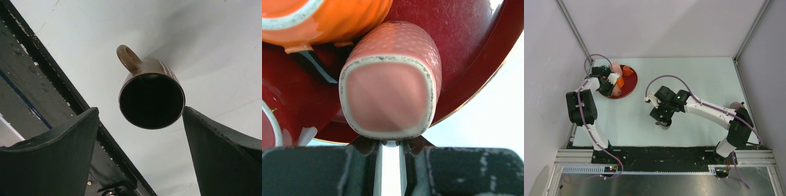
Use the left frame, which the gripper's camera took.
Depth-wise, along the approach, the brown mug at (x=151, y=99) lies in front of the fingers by 2.0in.
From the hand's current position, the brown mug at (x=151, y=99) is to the right.
